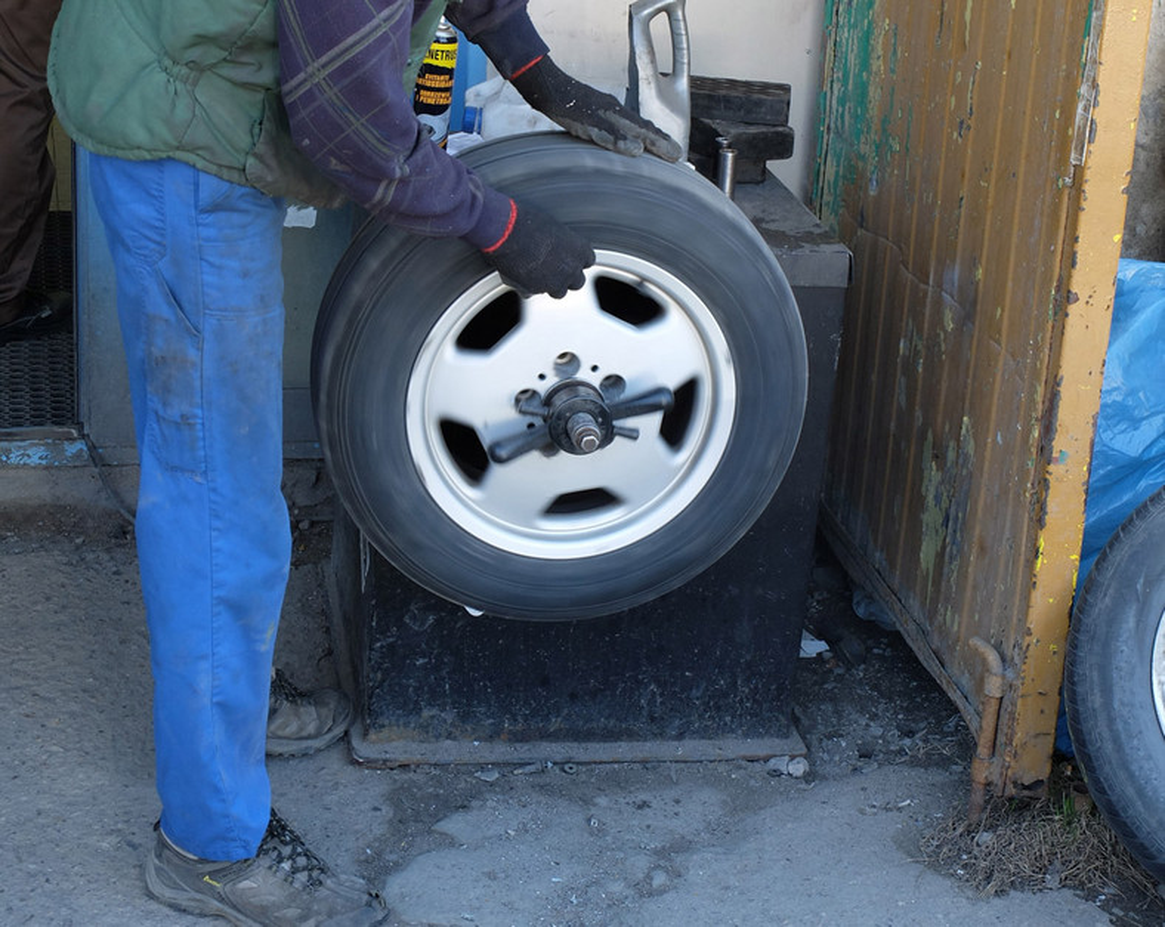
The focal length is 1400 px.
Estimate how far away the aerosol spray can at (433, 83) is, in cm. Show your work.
Edge pixels: (443, 17), (429, 134)
Actual span ≈ 24.4 cm
Span in the image = √((443 − 429)² + (134 − 17)²) = 118 px
Depth = focal length × actual span / span in the image = 1400 × 24.4 / 118 = 289.5 cm
